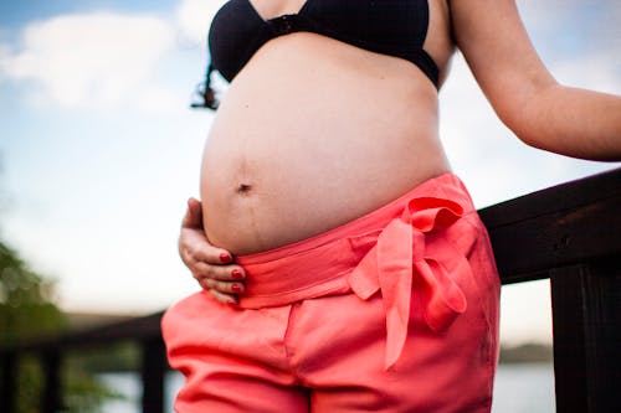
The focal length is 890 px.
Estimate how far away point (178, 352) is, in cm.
111.7
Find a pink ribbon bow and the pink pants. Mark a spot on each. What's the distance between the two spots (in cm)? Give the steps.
Pink ribbon bow: at (414, 270), depth ≈ 96.8 cm
Pink pants: at (352, 318), depth ≈ 98.4 cm
Difference across the image ≈ 8.5 cm
Depth difference = 98.4 - 96.8 = 1.6 cm
Distance = sqrt(difference across the image^2 + depth difference^2) = sqrt(8.5^2 + 1.6^2) = 8.6 cm
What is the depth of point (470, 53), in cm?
113.6
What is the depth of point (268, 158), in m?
1.08
